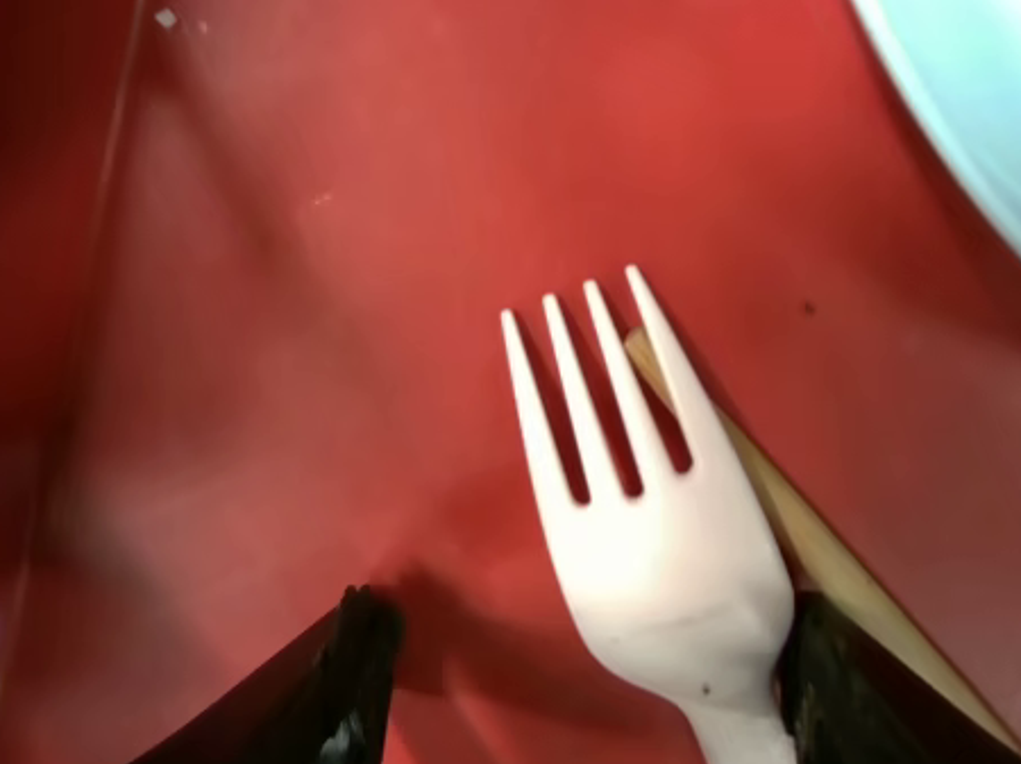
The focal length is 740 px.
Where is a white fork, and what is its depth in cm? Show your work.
Location: (665, 554)
Edges: (559, 578), (756, 503)
Size in pixels = √((756 − 559)² + (578 − 503)²) = 211 px
True size ≈ 2.6 cm
Depth = focal length × true size / size in pixels = 740 × 2.6 / 211 = 9.1 cm
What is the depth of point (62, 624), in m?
0.10
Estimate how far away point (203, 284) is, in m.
0.09
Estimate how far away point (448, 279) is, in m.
0.09
